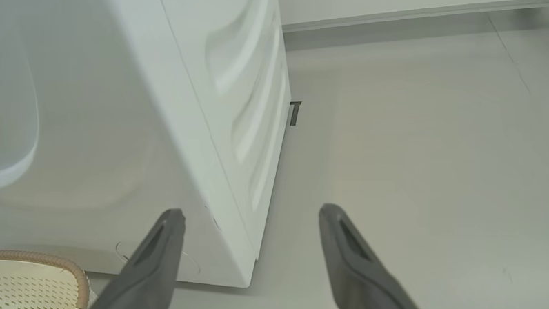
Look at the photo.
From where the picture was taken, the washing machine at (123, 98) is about 9 inches away.
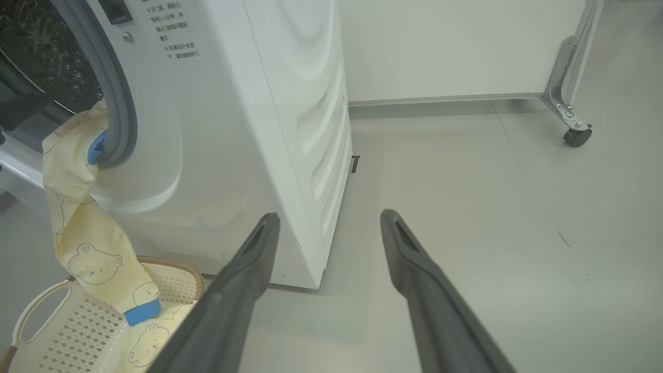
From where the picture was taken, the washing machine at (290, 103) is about 12 inches away.
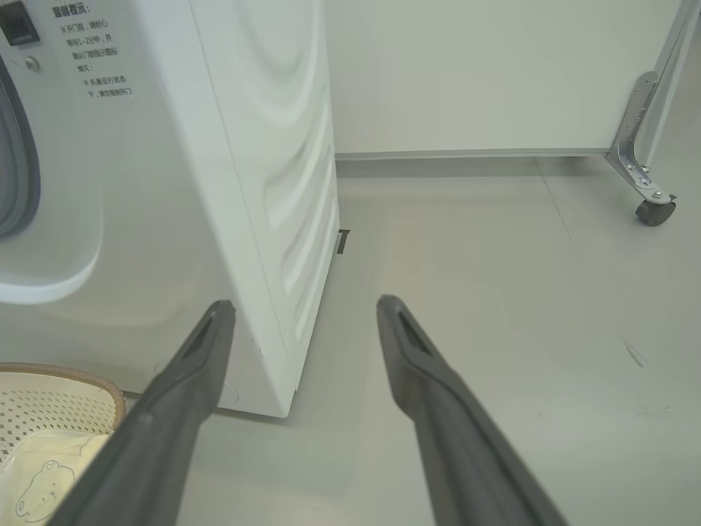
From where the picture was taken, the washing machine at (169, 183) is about 9 inches away.
